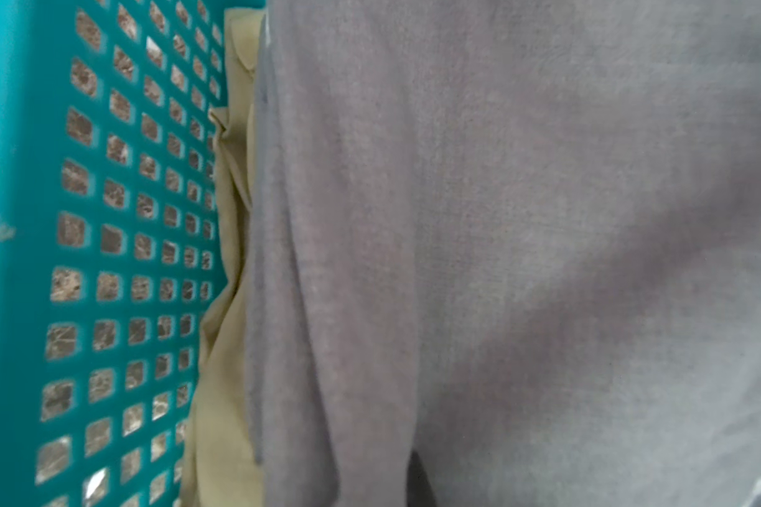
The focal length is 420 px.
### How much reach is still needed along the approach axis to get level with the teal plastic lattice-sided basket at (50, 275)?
0.6 centimetres.

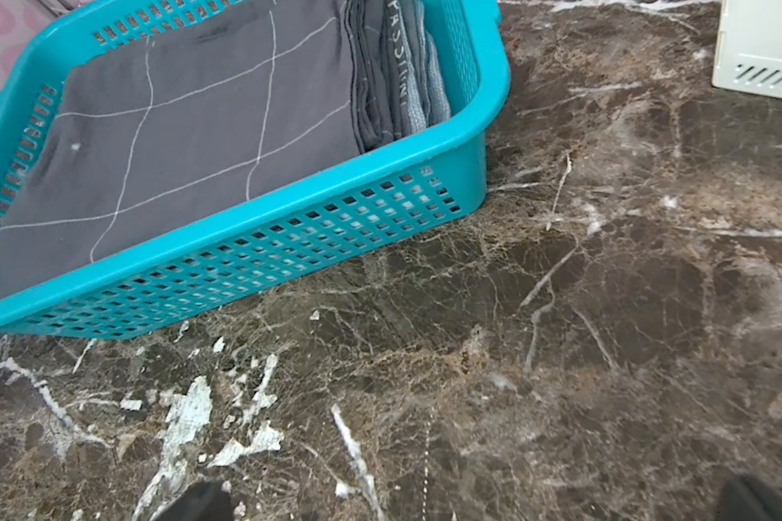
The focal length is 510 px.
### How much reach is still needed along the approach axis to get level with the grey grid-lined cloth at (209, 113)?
26.4 centimetres.

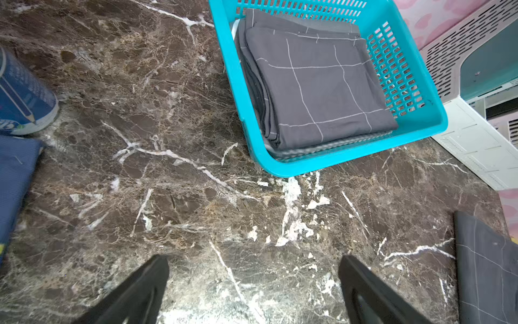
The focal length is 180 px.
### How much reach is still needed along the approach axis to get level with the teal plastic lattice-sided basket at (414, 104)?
25.2 centimetres.

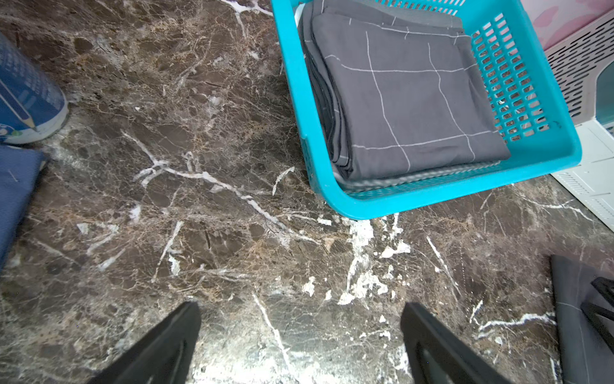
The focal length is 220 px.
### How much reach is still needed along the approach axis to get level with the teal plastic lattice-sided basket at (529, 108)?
22.3 centimetres.

